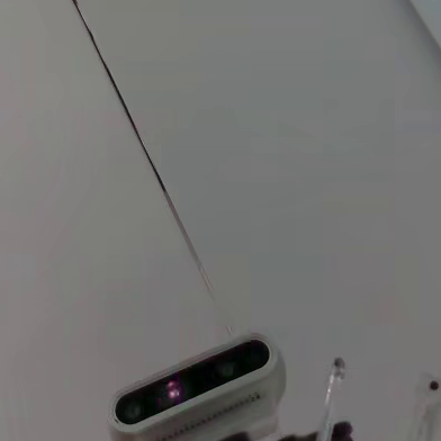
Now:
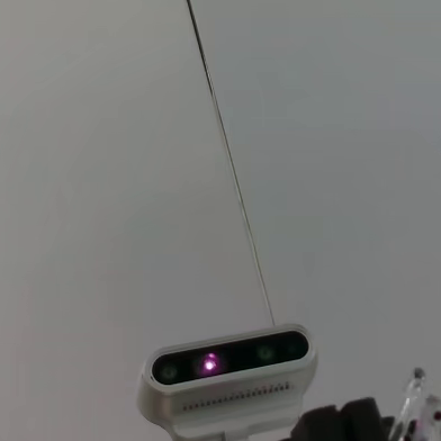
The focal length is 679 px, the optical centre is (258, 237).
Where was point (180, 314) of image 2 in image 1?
[159, 362]
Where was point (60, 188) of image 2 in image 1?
[19, 263]
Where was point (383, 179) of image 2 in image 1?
[329, 194]
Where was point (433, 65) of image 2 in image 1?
[355, 80]
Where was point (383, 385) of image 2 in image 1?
[368, 391]
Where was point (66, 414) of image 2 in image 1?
out of view
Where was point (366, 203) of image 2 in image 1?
[318, 220]
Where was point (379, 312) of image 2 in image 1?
[351, 321]
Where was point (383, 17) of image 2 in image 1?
[299, 44]
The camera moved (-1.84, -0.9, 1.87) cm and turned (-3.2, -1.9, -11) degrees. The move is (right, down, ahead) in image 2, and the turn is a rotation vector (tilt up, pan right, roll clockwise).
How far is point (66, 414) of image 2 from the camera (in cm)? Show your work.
In image 1: out of view, so can't triangulate
Estimated depth: about 70.2 cm
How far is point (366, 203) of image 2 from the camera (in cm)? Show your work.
In image 1: (318, 220)
Lens distortion: small
Corrected for the turn = (318, 220) rotated by (3.2, 1.9, 11) degrees = (347, 196)
Shift in x = 347 - 366 = -19 px
Pixels from centre = 347 - 258 = 89 px
Depth = (focal length * move right - pixels from centre * move ahead) / shift = (679 * (-1.84) - 89 * 1.87) / (-19) = (-1249.36 - 166.43) / (-19) = -1415.79 / (-19) = 74.5 cm
